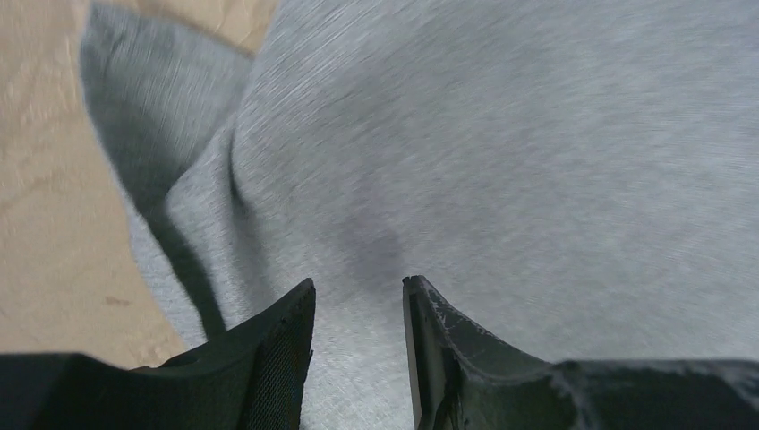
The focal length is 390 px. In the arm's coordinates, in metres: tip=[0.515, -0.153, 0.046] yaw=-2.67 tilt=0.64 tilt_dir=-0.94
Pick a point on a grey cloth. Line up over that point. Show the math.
Grey cloth: at (498, 147)
Going straight down, the gripper lands at: (374, 263)
Error right in the image: about 0.051 m
Error up in the image: about 0.052 m
Image right, in the arm's axes = (cos(yaw), sin(yaw)) = (cos(-2.67), sin(-2.67)) = (-0.891, -0.454)
Image up, in the arm's axes = (-sin(yaw), cos(yaw)) = (0.454, -0.891)
Move = error right * image right + error up * image up = 0.051 * (-0.891, -0.454) + 0.052 * (0.454, -0.891) = (-0.022, -0.069) m
New position = tip + move = (0.515, -0.153) + (-0.022, -0.069) = (0.493, -0.222) m
Distance to move = sqrt((-0.022)^2 + (-0.069)^2) = 0.072 m
Lined up to begin with (within 0.02 m)? 0.072 >= 0.02, so no
